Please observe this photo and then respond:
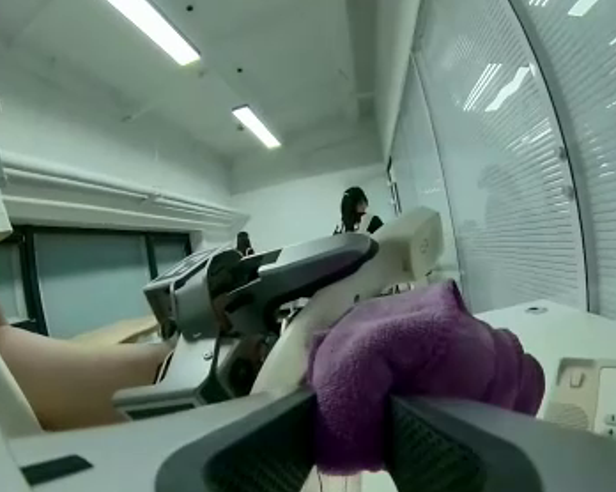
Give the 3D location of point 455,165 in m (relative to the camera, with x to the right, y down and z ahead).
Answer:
(0.829, -0.468, 1.344)

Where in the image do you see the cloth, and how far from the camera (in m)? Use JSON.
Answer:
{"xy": [408, 367], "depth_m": 0.090}

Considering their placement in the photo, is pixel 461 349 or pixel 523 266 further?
pixel 523 266

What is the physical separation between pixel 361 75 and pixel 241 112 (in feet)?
6.109

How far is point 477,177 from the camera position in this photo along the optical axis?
1102 millimetres

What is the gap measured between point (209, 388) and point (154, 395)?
29 mm

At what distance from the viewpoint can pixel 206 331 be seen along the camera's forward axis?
15.7 centimetres

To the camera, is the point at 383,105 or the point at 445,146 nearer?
the point at 445,146

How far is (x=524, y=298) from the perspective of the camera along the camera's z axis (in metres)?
0.811

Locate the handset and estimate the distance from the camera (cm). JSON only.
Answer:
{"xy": [402, 246], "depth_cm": 18.3}

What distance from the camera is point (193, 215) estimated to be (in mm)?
4089

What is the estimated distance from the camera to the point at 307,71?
330.5 cm

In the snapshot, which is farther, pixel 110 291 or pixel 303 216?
pixel 303 216

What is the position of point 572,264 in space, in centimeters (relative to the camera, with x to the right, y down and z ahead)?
(72.9, 4.9, 53.0)

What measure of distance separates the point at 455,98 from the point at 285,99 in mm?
3395

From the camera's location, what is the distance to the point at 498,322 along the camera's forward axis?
23.74 inches

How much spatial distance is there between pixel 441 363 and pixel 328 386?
4.4 centimetres

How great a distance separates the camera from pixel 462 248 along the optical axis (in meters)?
1.463

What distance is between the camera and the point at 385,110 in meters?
3.292
